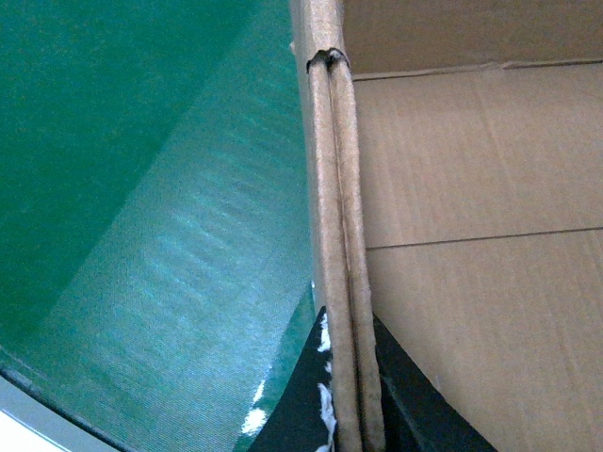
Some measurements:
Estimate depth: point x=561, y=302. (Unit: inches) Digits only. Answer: 9.6
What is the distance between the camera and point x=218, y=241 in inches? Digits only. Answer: 10.8
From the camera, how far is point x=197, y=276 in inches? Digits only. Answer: 10.4
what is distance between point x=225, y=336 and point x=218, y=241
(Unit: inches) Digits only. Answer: 2.7
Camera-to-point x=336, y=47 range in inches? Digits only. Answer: 3.4
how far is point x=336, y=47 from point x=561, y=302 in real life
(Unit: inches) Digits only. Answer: 9.3
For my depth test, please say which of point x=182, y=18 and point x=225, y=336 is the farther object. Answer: point x=182, y=18
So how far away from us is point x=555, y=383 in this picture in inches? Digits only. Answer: 8.8
